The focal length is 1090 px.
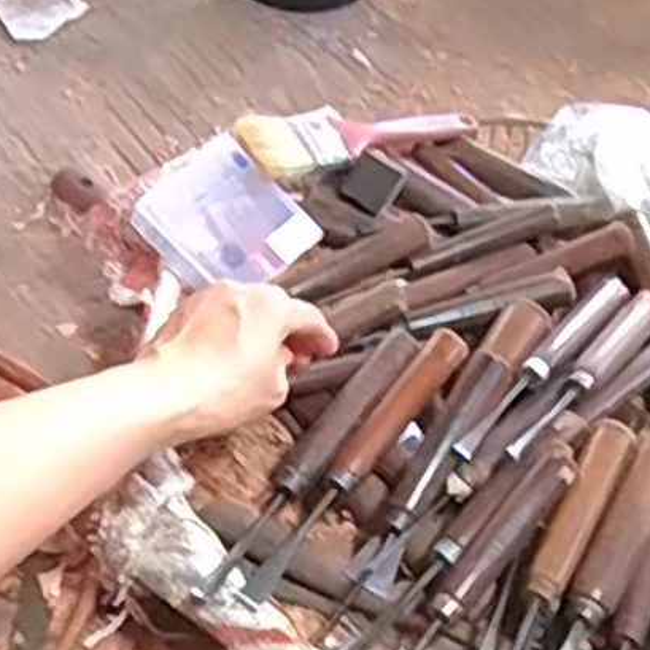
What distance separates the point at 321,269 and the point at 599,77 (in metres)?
0.399

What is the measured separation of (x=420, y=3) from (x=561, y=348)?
1.688 ft

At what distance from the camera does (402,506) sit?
0.527 meters

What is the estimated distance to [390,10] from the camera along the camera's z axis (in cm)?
100.1

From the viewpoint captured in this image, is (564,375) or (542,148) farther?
(542,148)

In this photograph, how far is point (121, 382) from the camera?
447 millimetres

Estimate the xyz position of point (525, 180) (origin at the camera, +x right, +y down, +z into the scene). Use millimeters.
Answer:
(137, -99, 752)

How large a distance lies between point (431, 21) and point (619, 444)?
1.829ft

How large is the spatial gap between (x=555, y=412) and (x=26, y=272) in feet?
1.234

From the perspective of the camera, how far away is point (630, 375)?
0.613 metres

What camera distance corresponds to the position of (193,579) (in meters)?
0.511

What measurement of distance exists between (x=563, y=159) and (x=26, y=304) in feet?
1.242

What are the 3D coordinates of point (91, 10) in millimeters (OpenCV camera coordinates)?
(-205, -276, 958)

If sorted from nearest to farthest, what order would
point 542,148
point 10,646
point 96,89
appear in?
1. point 10,646
2. point 542,148
3. point 96,89

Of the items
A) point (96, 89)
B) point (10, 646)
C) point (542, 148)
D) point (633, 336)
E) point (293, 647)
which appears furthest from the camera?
point (96, 89)

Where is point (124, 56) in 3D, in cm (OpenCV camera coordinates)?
(-17.0, -22.8, 92.5)

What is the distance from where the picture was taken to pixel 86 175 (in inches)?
31.14

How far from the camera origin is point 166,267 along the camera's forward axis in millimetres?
657

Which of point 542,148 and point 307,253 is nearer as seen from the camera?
point 307,253

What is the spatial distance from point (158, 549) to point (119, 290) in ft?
0.623

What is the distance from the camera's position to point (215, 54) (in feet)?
3.052

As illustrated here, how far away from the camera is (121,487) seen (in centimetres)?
55.1

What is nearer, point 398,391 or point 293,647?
point 293,647
